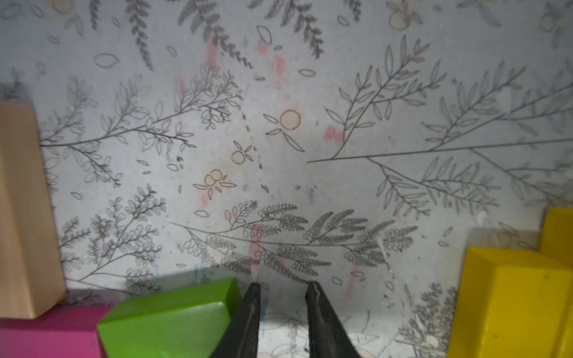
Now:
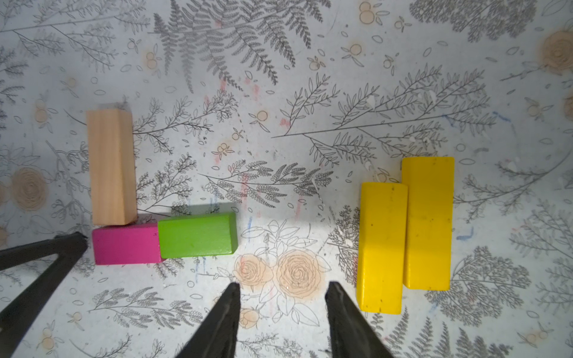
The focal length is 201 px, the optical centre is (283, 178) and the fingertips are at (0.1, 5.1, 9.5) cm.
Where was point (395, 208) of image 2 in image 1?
[545, 310]
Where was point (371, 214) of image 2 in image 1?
[495, 317]
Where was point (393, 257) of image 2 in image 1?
out of view
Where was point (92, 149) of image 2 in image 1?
out of view
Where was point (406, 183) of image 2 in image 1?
[550, 255]
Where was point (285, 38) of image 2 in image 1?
out of view
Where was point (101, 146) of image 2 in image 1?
out of view
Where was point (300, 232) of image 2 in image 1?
[352, 323]
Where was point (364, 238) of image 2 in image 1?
[476, 353]
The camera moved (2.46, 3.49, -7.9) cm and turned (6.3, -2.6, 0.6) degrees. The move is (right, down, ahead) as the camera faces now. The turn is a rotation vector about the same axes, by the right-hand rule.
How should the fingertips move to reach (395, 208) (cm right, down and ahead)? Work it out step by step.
Same point in image 1: (545, 310)
Lens distortion: small
Corrected for the turn = (545, 310) rotated by (-6.3, 2.6, -0.6) degrees = (598, 352)
Parallax in x = 598 - 395 = 203 px
Pixels from centre = 598 - 283 = 315 px
Depth = (focal length * move right - pixels from centre * move ahead) / parallax = (201 * 2.46 - 315 * (-7.9)) / 203 = (494.46 - (-2488.5)) / 203 = 2982.96 / 203 = 14.7 cm
Right of the camera ≈ 8.2 cm
Down from the camera ≈ 2.0 cm
Offset = (right, down, depth) - fingertips = (8.2, 2.0, 14.7) - (0.1, 5.1, 9.5) = (8.1, -3.1, 5.2) cm
Between the fingers? no
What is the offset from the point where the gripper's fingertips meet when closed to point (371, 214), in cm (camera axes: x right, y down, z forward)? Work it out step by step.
Same point in image 1: (495, 317)
Lens distortion: small
Corrected for the turn = (495, 317) rotated by (-6.3, 2.6, -0.6) degrees = (538, 359)
Parallax in x = 538 - 371 = 167 px
Pixels from centre = 538 - 283 = 255 px
Depth = (focal length * move right - pixels from centre * move ahead) / parallax = (201 * 2.46 - 255 * (-7.9)) / 167 = (494.46 - (-2014.5)) / 167 = 2508.96 / 167 = 15.0 cm
Right of the camera ≈ 6.6 cm
Down from the camera ≈ 2.5 cm
Offset = (right, down, depth) - fingertips = (6.6, 2.5, 15.0) - (0.1, 5.1, 9.5) = (6.5, -2.6, 5.5) cm
Between the fingers? no
